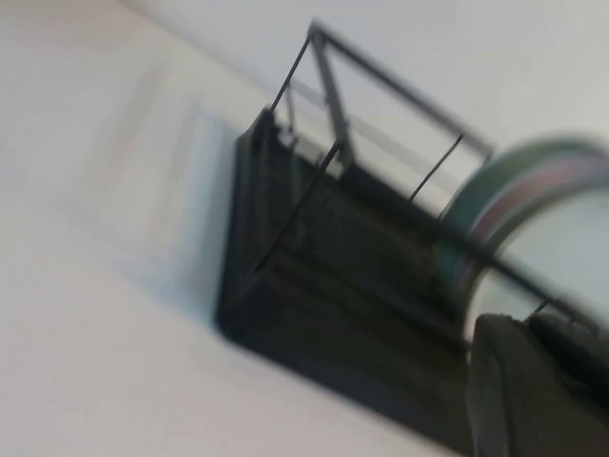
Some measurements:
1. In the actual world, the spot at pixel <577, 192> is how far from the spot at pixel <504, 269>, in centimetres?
12.2 cm.
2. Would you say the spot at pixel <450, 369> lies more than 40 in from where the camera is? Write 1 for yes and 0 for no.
0
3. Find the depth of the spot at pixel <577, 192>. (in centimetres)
43.3 cm.
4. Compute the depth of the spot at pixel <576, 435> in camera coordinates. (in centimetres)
7.6 cm.
